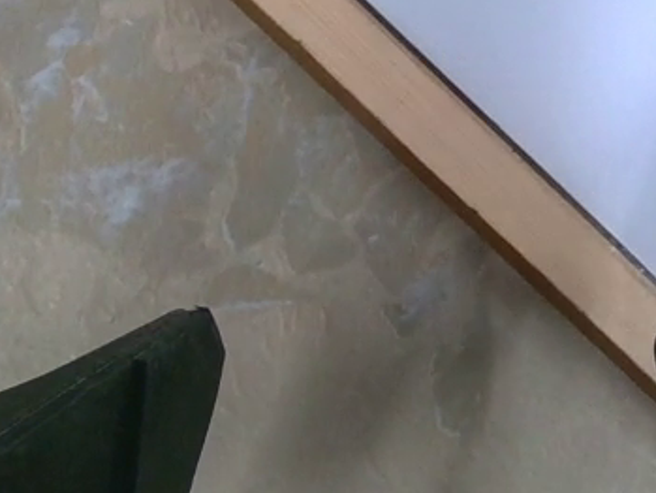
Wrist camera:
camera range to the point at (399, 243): 7.6 in.
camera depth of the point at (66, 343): 7.6 in.
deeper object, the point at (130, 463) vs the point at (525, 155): The point at (525, 155).
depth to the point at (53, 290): 7.6 in.
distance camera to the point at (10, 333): 7.6 in.
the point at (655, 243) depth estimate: 7.5 in.
